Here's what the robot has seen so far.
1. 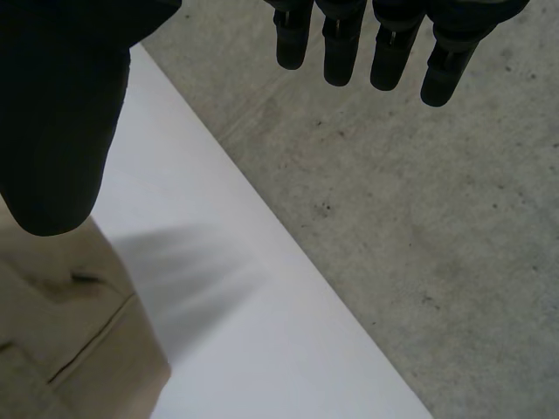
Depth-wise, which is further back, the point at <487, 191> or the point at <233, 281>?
point at <487, 191>
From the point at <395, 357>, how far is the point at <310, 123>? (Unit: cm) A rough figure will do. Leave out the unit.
39
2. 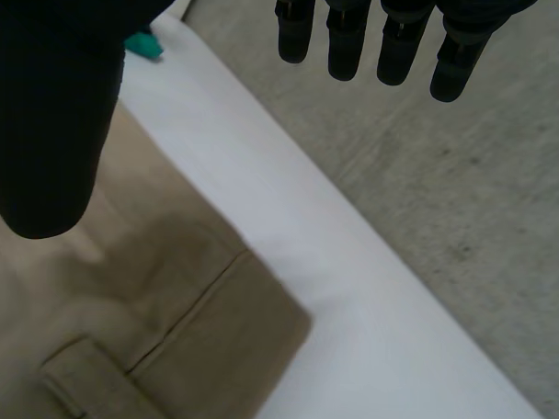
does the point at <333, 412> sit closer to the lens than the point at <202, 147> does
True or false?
True.
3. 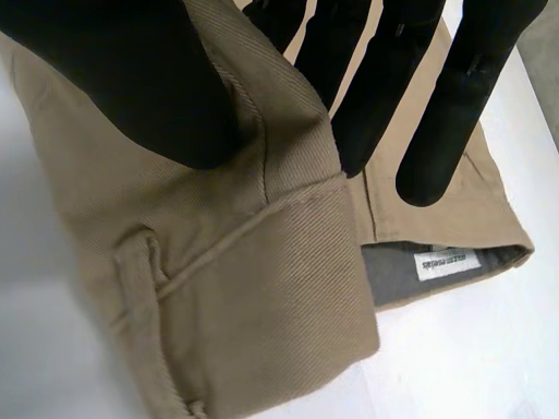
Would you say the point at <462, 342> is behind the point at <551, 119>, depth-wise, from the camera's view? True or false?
False.
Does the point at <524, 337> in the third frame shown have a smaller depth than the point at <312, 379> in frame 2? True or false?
False.
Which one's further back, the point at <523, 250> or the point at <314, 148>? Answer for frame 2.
point at <314, 148>
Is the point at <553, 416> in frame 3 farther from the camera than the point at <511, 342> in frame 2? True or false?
False.
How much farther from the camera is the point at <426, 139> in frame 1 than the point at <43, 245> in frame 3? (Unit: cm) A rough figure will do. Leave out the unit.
34
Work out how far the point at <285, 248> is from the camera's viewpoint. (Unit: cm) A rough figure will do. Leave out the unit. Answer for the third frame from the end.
51
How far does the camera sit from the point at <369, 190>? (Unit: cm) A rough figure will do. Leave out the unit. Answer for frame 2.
57
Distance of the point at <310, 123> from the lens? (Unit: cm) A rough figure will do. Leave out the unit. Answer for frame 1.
55
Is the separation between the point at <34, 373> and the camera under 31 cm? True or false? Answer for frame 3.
True.
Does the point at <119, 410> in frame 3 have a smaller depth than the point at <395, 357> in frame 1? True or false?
True.
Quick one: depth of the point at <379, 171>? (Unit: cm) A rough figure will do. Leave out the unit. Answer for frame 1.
52
